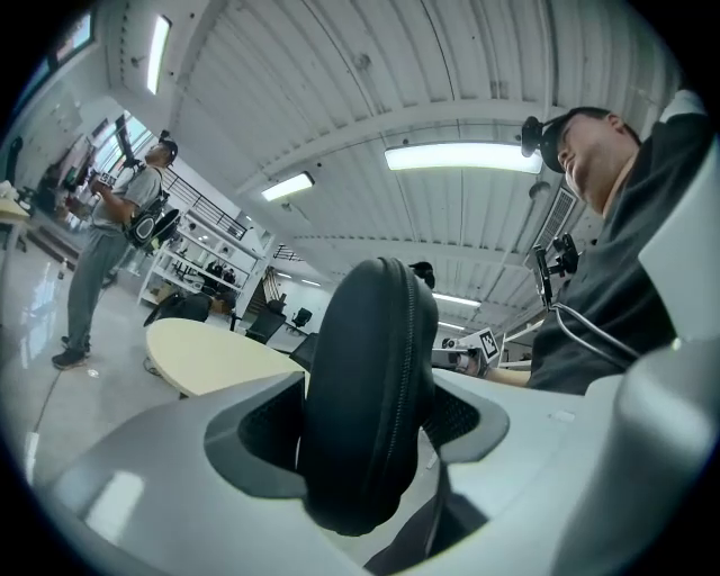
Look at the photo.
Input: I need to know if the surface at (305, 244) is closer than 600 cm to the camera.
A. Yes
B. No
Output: A
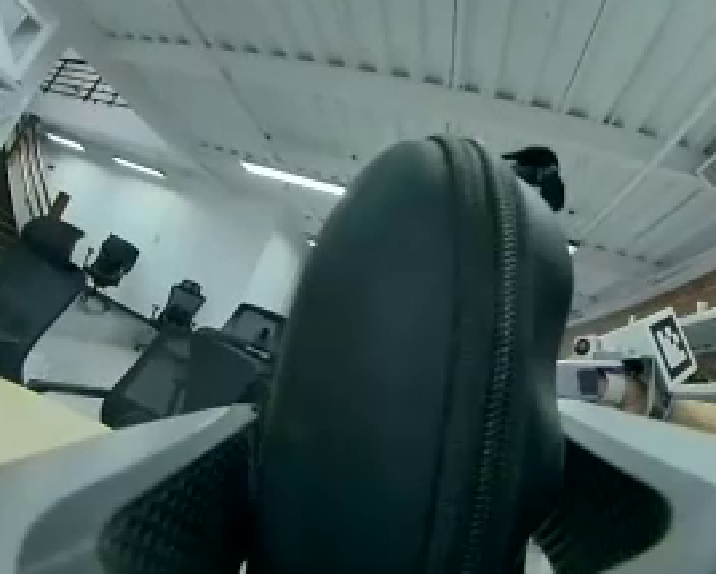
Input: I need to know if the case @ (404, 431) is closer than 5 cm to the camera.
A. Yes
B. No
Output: B
